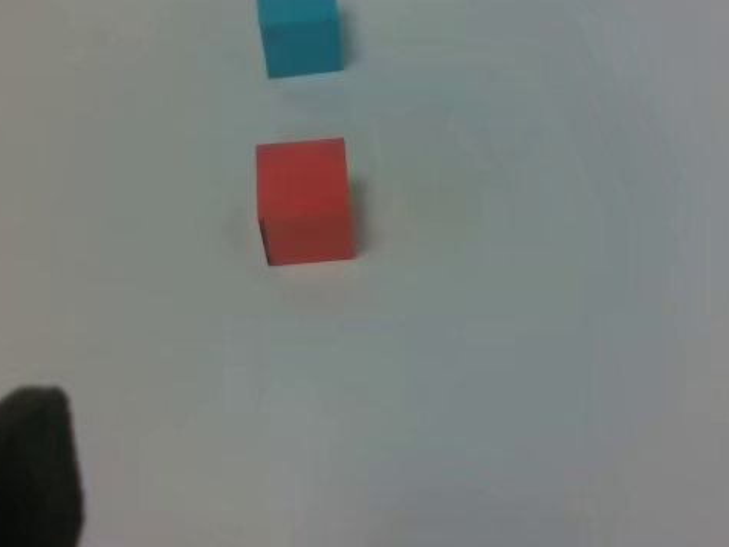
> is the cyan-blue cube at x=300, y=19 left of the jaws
yes
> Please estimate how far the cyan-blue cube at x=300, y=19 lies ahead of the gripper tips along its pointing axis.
I'd say 36.0 cm.
